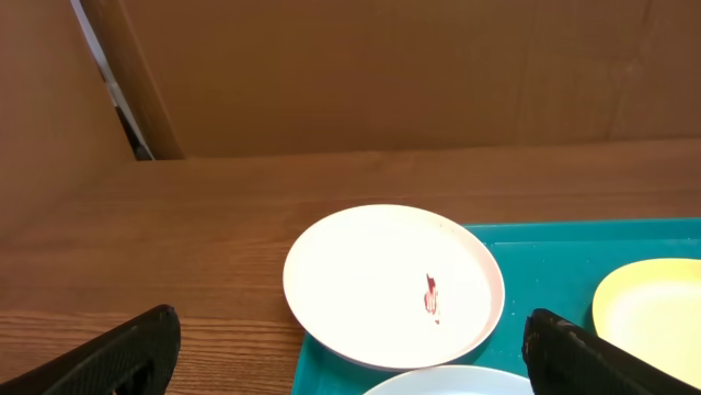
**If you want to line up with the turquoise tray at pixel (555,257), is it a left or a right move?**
Relative to the end effector, the turquoise tray at pixel (555,257) falls on the right.

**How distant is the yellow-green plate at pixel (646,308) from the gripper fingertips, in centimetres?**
Distance from the claw tips to the yellow-green plate at pixel (646,308) is estimated at 30.2 cm.

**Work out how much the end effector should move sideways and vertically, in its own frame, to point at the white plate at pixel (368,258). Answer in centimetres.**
The alignment correction needed for the white plate at pixel (368,258) in the gripper frame is 1.6 cm right and 13.0 cm down.

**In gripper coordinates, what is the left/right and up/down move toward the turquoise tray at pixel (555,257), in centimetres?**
The in-plane displacement from the gripper axis to the turquoise tray at pixel (555,257) amounts to 19.8 cm right and 13.0 cm down.

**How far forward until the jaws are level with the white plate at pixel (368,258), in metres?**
To be level with the white plate at pixel (368,258), the gripper must still advance 0.212 m.

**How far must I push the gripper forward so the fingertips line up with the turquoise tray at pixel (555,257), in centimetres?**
The gripper's remaining advance to be level with the turquoise tray at pixel (555,257) is 21.3 cm.

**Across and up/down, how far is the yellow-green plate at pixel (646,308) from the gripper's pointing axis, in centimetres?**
The sideways and vertical offset from the gripper's axis to the yellow-green plate at pixel (646,308) is 23.3 cm right and 12.8 cm down.

